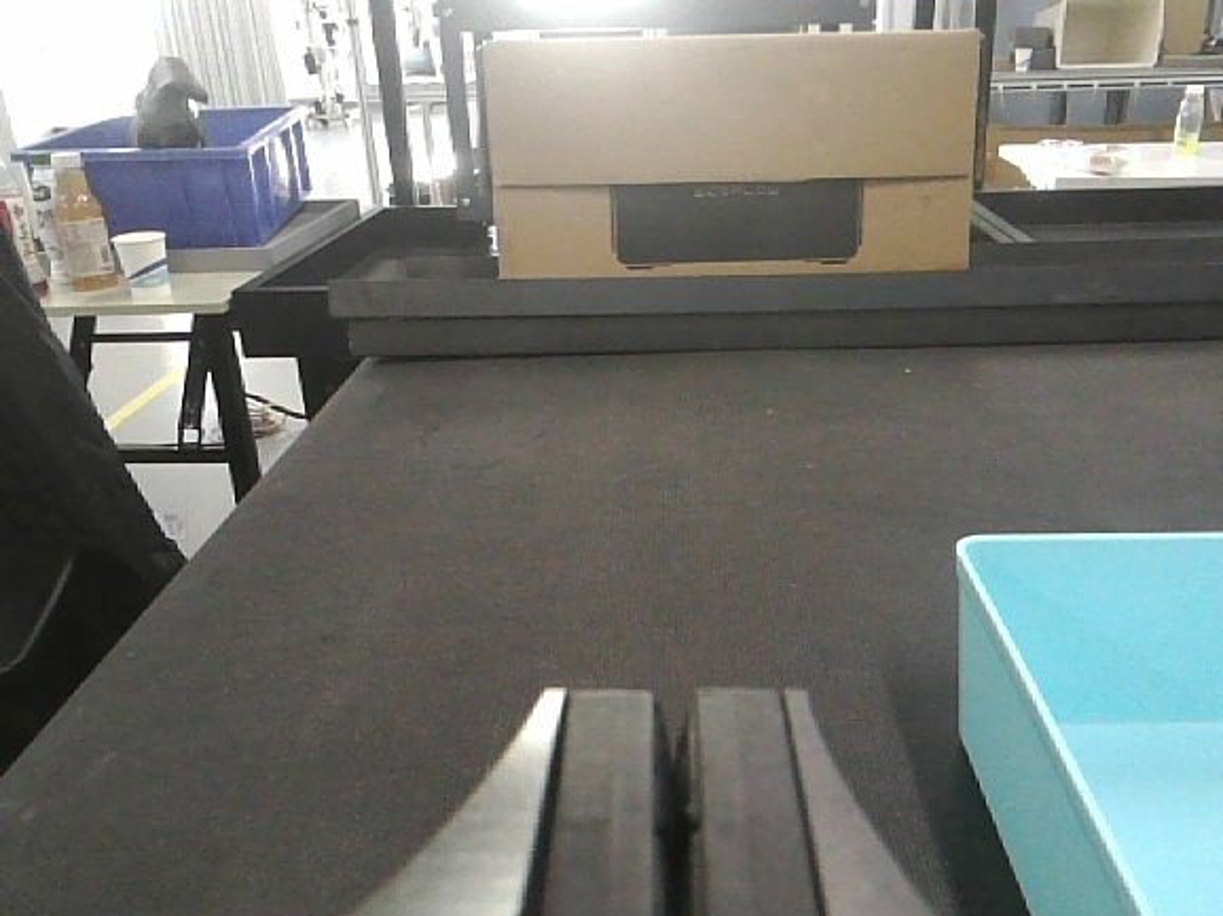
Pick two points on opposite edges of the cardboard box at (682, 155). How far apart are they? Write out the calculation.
True span ≈ 45.3 cm
Edges: (491, 159), (971, 150)
Span in pixels = √((971 − 491)² + (159 − 150)²) = 480 px
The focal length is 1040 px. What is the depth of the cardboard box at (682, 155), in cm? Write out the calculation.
Distance from the camera = focal length × true span ÷ span in pixels = 1040 × 45.3 ÷ 480 = 98.2 cm
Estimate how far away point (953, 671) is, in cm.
55.6
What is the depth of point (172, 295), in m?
1.478
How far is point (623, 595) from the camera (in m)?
0.639
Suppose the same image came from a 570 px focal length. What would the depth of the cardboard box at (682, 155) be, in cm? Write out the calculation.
Distance from the camera = focal length × true span ÷ span in pixels = 570 × 45.3 ÷ 480 = 53.8 cm
